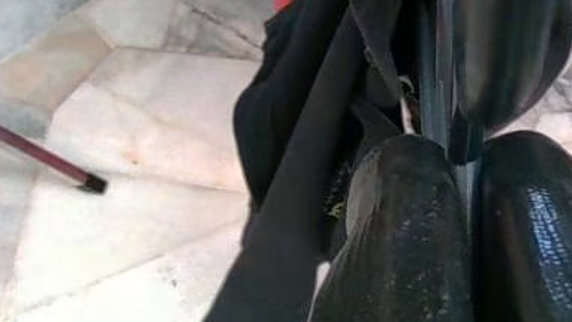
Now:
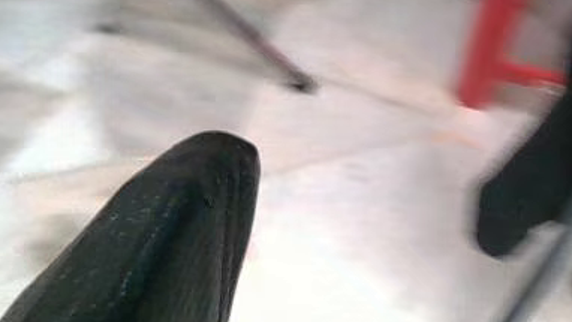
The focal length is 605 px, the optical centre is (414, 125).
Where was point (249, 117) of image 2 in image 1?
[32, 232]
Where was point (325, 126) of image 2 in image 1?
[126, 228]
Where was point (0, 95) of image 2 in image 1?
out of view
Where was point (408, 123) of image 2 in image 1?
[222, 208]
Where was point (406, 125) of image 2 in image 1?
[220, 210]
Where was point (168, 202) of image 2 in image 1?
on the gripper
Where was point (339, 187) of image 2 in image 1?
[149, 296]
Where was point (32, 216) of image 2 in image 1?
out of view
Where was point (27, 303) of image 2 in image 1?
on the gripper
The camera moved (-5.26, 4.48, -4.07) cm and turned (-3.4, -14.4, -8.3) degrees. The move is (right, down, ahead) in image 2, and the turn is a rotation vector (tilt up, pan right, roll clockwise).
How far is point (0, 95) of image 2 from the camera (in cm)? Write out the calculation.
Same point in image 1: out of view, so can't triangulate
Depth ≈ 95.5 cm
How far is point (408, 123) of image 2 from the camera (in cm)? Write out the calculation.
Same point in image 1: (222, 208)
Lens distortion: small
Without the rotation = (222, 208) rotated by (3.4, 14.4, 8.3) degrees = (373, 152)
Parallax in x = 373 - 408 = -35 px
Pixels from centre = 373 - 414 = -41 px
Depth = (focal length · move right - pixels from centre · move ahead) / parallax = (605 · (-5.26) - (-41) · (-4.07)) / (-35) = (-3182.3 - 166.87) / (-35) = -3349.17 / (-35) = 95.7 cm
